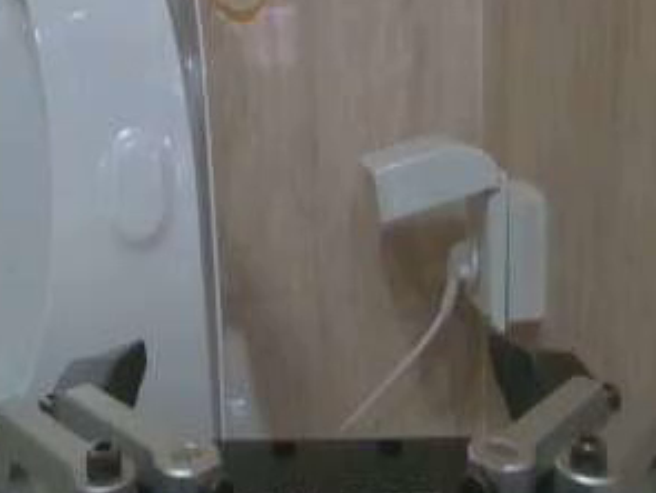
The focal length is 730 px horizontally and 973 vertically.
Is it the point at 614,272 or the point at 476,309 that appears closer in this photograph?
the point at 614,272

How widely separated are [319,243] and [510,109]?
204mm

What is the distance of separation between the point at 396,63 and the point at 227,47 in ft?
0.55

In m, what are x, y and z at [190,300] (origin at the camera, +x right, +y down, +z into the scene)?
(-0.066, 0.018, 0.344)

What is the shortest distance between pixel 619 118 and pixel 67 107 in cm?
35.7

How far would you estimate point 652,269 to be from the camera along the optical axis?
46.0cm

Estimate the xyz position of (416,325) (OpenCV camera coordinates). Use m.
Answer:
(0.085, 0.054, 0.711)

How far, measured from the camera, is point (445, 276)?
2.309 ft

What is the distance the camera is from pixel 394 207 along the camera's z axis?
60.9 centimetres

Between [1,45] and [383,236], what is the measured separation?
0.39 meters

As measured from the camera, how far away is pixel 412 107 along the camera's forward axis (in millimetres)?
703

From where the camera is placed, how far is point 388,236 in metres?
0.71

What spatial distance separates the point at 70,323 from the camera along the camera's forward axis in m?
0.35

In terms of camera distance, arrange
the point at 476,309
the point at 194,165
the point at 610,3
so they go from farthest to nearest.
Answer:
the point at 476,309
the point at 610,3
the point at 194,165

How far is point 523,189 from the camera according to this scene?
2.050 feet

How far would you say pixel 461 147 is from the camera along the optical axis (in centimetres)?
61.8

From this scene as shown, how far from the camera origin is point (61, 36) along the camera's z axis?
0.38 meters

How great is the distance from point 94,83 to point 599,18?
35.1cm

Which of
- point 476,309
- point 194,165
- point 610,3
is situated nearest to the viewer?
point 194,165

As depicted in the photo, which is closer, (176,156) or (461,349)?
(176,156)

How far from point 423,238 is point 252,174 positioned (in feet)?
0.57

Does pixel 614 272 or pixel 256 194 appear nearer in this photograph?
pixel 614 272

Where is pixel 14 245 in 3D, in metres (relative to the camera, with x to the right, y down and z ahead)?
(-0.195, -0.001, 0.437)
